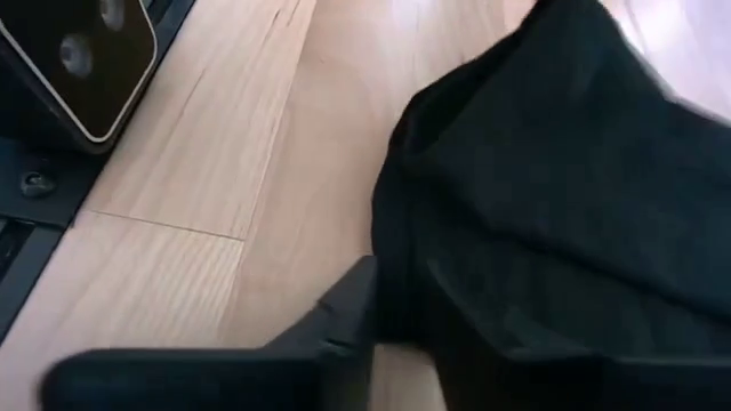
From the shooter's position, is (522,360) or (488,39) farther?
(488,39)

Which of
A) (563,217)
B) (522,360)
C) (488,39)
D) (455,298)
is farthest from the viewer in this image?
(488,39)

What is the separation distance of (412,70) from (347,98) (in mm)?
34

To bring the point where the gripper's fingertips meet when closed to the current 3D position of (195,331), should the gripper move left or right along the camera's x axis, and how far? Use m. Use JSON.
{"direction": "left", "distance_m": 0.058}

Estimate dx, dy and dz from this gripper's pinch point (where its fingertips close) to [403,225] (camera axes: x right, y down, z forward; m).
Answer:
(0.003, -0.012, 0.018)

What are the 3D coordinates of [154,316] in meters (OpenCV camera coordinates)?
(-0.058, 0.030, 0.102)

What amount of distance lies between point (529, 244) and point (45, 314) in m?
0.145

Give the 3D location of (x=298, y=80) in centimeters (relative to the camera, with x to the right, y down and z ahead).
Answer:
(-2.6, -4.9, 14.2)

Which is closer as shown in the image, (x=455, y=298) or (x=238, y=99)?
(x=455, y=298)

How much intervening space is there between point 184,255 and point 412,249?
7.1 centimetres

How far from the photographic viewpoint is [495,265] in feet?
0.408

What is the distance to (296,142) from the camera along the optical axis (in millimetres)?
133

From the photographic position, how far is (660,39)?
7.80 inches

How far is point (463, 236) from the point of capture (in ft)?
0.421

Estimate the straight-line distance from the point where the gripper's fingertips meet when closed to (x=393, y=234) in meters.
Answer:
0.018

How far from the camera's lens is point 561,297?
0.124 meters

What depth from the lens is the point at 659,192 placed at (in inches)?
6.04

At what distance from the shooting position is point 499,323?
6.7cm

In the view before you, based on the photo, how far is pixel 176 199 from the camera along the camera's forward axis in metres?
0.115

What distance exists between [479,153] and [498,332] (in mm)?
92

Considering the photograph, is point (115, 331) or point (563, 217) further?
point (563, 217)

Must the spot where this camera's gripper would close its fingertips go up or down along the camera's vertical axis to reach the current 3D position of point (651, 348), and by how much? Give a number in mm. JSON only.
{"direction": "down", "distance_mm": 28}

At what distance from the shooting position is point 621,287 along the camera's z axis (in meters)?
0.129

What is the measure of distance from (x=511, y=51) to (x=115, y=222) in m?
0.160

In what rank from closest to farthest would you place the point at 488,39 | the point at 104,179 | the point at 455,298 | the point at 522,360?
1. the point at 522,360
2. the point at 455,298
3. the point at 104,179
4. the point at 488,39

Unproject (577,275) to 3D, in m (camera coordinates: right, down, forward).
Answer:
(0.074, 0.024, 0.128)

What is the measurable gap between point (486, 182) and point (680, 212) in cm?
8.6
